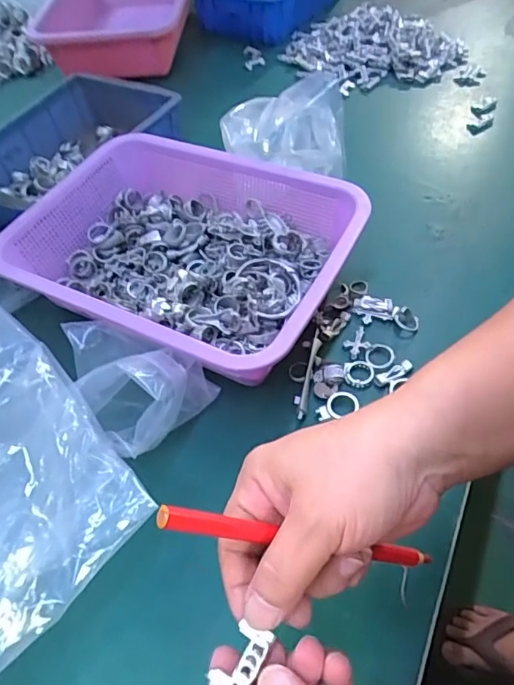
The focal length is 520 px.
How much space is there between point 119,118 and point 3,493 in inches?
19.48

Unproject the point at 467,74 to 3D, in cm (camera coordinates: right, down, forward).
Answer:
(28.6, -36.3, 70.5)

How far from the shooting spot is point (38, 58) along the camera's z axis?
80.8cm

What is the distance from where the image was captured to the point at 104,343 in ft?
1.419

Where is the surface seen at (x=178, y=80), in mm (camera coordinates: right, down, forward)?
(-119, -396, 780)

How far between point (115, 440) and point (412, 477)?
0.251m

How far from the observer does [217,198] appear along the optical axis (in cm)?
53.9

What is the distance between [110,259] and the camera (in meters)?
0.521

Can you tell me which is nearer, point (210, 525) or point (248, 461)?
point (210, 525)

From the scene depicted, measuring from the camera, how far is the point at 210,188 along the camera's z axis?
53.7 cm

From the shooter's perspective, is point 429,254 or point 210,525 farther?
point 429,254

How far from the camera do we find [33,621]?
1.042 ft

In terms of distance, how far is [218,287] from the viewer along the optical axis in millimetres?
496

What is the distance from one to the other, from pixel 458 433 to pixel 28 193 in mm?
558

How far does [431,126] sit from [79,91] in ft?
1.468

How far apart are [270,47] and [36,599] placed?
0.750 m

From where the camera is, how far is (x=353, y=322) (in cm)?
47.8

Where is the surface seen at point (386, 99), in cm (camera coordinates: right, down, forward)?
(17.1, -32.0, 68.5)

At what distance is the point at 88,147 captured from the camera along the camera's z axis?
0.667 meters

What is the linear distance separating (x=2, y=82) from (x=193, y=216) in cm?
48.8

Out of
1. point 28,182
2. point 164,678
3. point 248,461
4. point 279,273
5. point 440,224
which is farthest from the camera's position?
point 28,182

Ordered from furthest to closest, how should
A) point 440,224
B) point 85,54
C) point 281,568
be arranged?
point 85,54
point 440,224
point 281,568

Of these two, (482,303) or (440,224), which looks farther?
(440,224)
